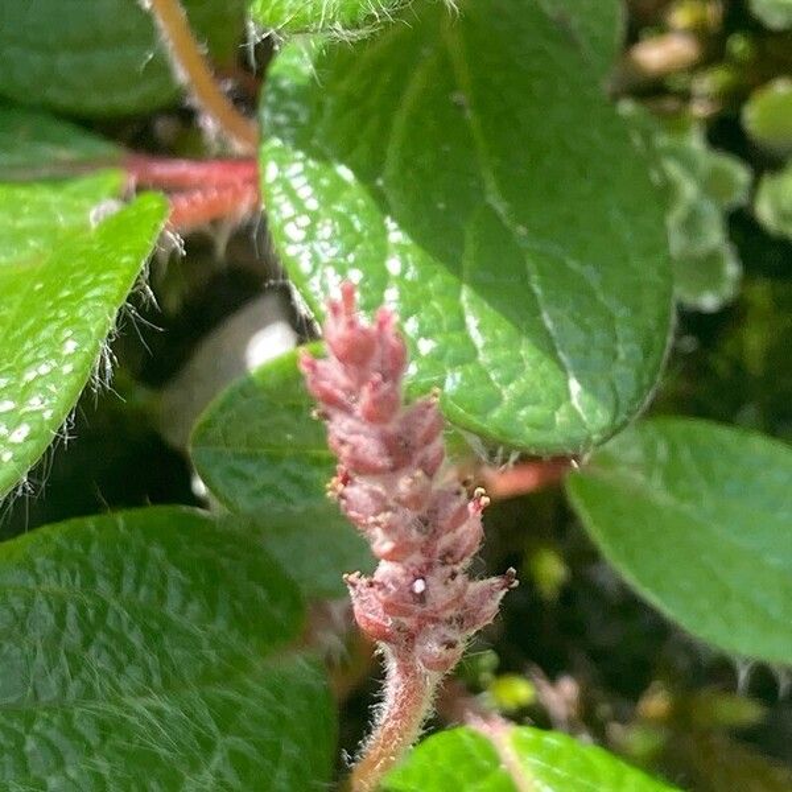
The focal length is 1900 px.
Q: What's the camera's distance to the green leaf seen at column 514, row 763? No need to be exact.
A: 13 cm
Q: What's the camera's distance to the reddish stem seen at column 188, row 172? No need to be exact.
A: 15 cm
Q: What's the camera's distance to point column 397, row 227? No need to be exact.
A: 13 cm
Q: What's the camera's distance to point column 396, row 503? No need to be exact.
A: 9 cm
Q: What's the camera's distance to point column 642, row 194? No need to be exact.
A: 14 cm
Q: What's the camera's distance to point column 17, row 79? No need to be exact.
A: 15 cm
